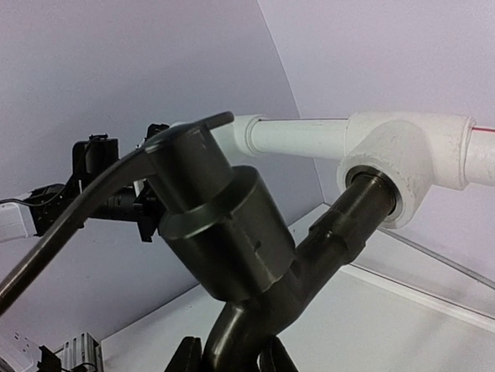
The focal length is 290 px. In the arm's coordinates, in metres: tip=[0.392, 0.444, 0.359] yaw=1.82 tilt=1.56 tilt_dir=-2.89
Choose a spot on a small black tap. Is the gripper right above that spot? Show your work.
Small black tap: at (250, 252)
Where the gripper would land: (233, 350)
Error right in the image: about 0.021 m
Error up in the image: about -0.005 m (measured parallel to the ground, though from here the point appears above the landing spot)
Image right, in the arm's axes = (cos(yaw), sin(yaw)) = (cos(1.82), sin(1.82)) = (-0.247, 0.969)
Image up, in the arm's axes = (-sin(yaw), cos(yaw)) = (-0.969, -0.247)
Move = error right * image right + error up * image up = 0.021 * (-0.247, 0.969) + (-0.005) * (-0.969, -0.247) = (0.000, 0.022) m
Target = tip + move = (0.392, 0.444) + (0.000, 0.022) = (0.392, 0.466) m
Length of the move = sqrt(0.000^2 + 0.022^2) = 0.022 m
Lined up (within 0.02 m)? 0.022 >= 0.02, so no
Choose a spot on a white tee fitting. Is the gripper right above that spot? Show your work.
White tee fitting: at (401, 165)
Where the gripper would land: (233, 350)
Error right in the image: about 0.079 m
Error up in the image: about 0.030 m
Image right, in the arm's axes = (cos(yaw), sin(yaw)) = (cos(1.82), sin(1.82)) = (-0.247, 0.969)
Image up, in the arm's axes = (-sin(yaw), cos(yaw)) = (-0.969, -0.247)
Move = error right * image right + error up * image up = 0.079 * (-0.247, 0.969) + 0.030 * (-0.969, -0.247) = (-0.049, 0.069) m
Target = tip + move = (0.392, 0.444) + (-0.049, 0.069) = (0.343, 0.513) m
Length of the move = sqrt((-0.049)^2 + 0.069^2) = 0.085 m
Lined up (within 0.02 m)? 0.085 >= 0.02, so no
